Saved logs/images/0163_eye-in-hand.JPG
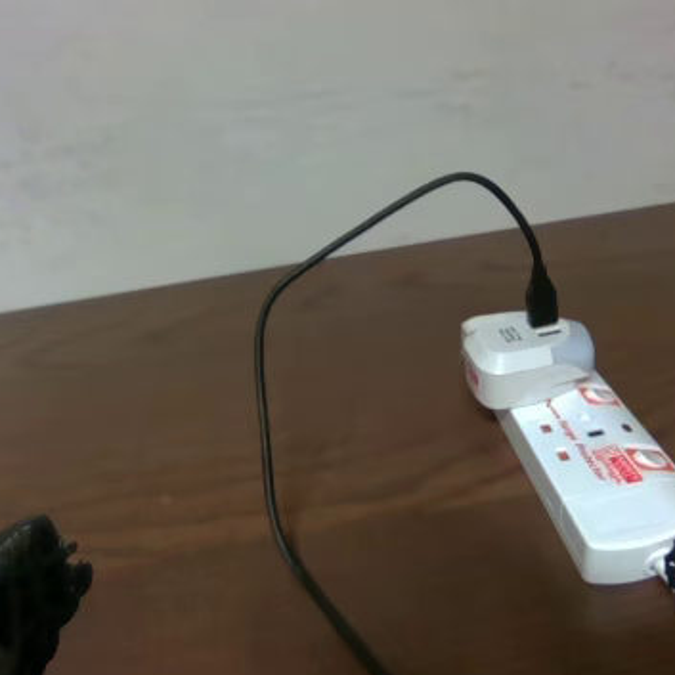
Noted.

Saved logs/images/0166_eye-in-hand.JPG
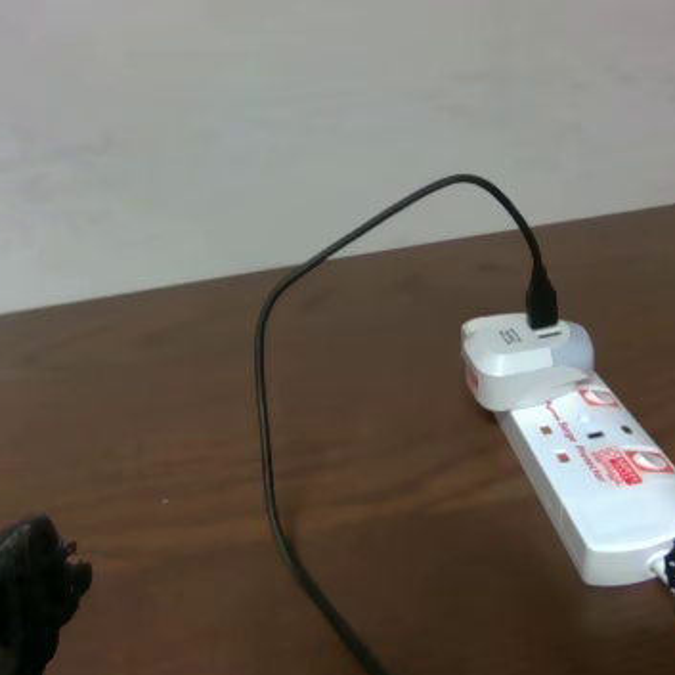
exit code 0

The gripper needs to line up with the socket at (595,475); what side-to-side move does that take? Probably 11.0 cm right.
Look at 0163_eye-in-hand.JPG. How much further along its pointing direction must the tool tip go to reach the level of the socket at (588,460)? About 18.1 cm, forward only.
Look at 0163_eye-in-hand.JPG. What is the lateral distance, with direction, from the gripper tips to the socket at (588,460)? 11.0 cm right or so.
